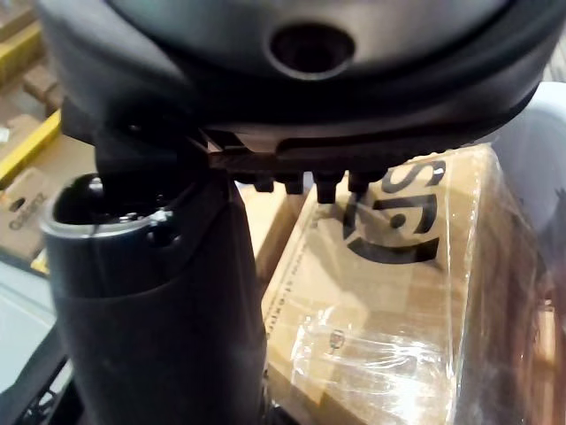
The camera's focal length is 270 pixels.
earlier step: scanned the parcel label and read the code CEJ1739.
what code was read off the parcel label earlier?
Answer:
the code read off the parcel label was CEJ1739.
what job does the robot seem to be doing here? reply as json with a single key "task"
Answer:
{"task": "handling or sorting packages"}
How far into the scene is the surface at [235, 243], counting from the camera? Give it in cm.
Answer:
~6.4 cm
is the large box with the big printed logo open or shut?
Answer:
shut
Distance of the plastic-wrapped cardboard box at pixel [388, 300] from the lens? Give it in cm.
Answer:
~11.9 cm
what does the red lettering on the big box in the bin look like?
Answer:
the lettering is black, not red
